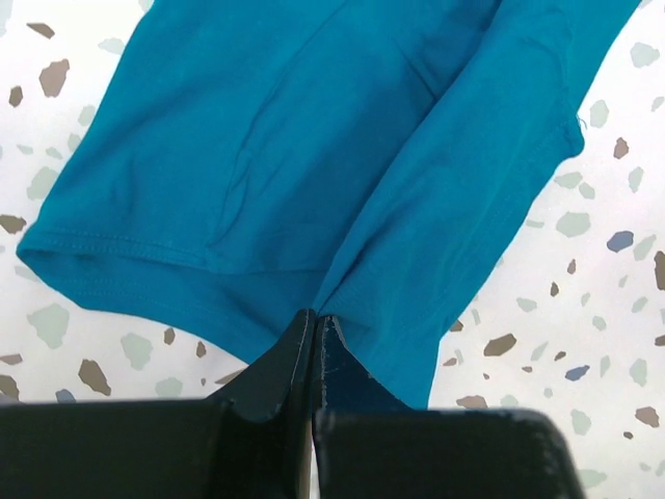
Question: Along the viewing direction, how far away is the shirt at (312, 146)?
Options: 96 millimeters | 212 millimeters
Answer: 212 millimeters

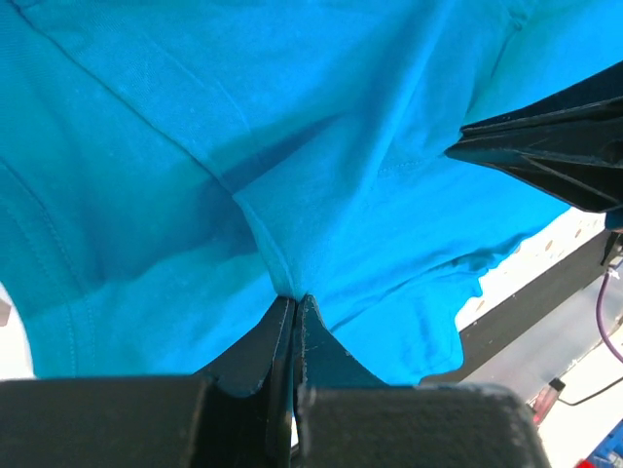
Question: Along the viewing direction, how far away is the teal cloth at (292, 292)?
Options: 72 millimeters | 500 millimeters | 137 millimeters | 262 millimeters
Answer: 137 millimeters

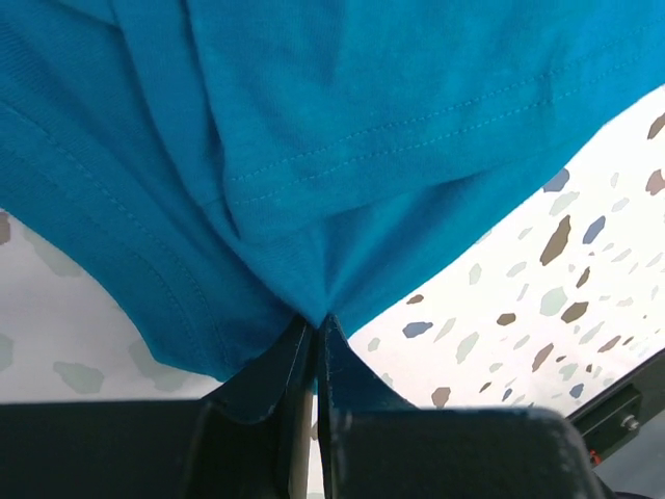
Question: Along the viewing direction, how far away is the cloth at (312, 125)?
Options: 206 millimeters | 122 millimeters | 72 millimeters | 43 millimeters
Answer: 122 millimeters

